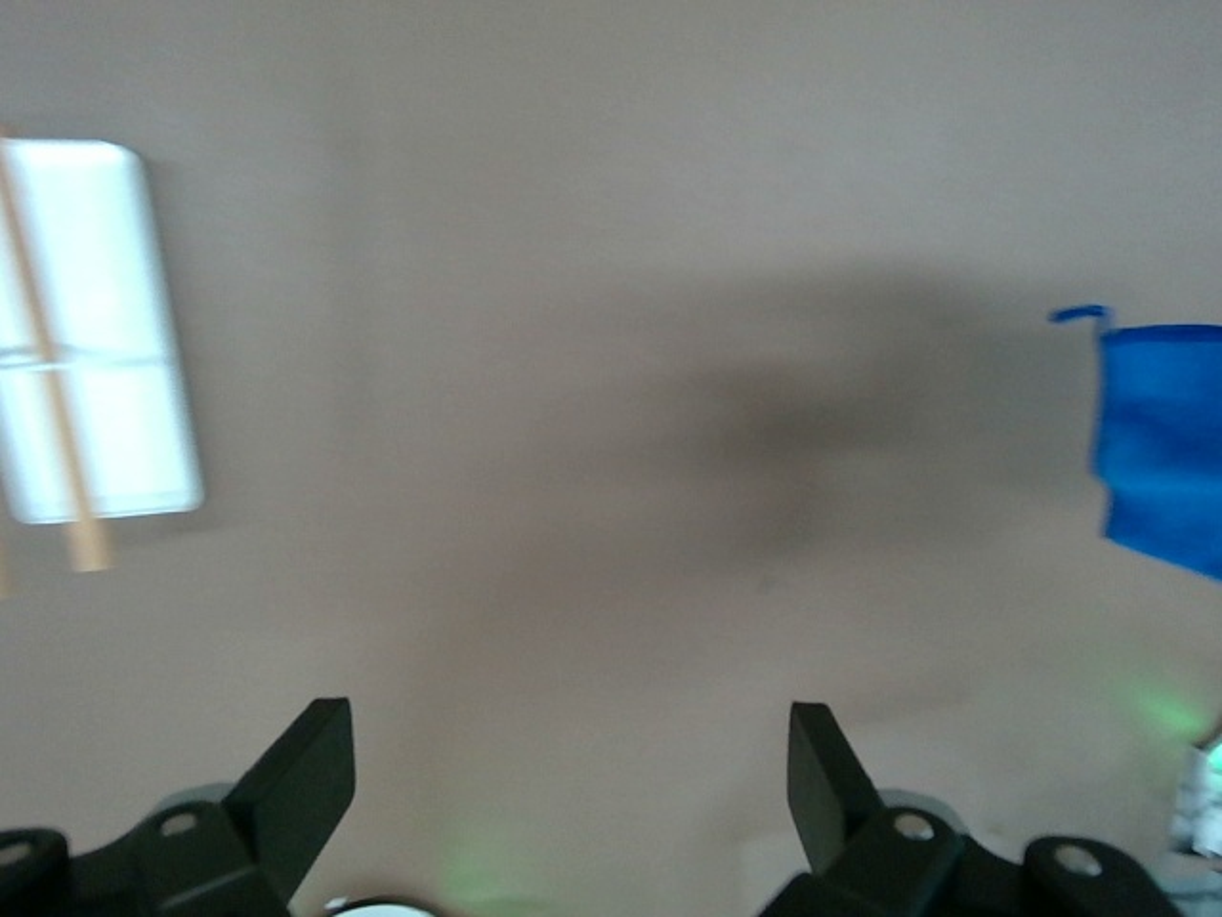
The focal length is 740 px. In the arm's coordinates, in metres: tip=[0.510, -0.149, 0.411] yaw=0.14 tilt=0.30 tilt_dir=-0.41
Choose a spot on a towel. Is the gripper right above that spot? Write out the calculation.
Towel: at (1161, 444)
Going straight down, the gripper lands at: (459, 420)
Gap right in the image ≈ 0.396 m
Gap up in the image ≈ 0.001 m
Image right, in the arm's axes = (cos(yaw), sin(yaw)) = (cos(0.14), sin(0.14)) = (0.990, 0.140)
Image up, in the arm's axes = (-sin(yaw), cos(yaw)) = (-0.140, 0.990)
Move = gap right × image right + gap up × image up = 0.396 × (0.990, 0.140) + 0.001 × (-0.140, 0.990) = (0.392, 0.056) m
New position = tip + move = (0.510, -0.149) + (0.392, 0.056) = (0.902, -0.093) m
Length of the move = √(0.392² + 0.056²) = 0.396 m
Lined up (within 0.02 m)? 0.396 ≥ 0.02, so no
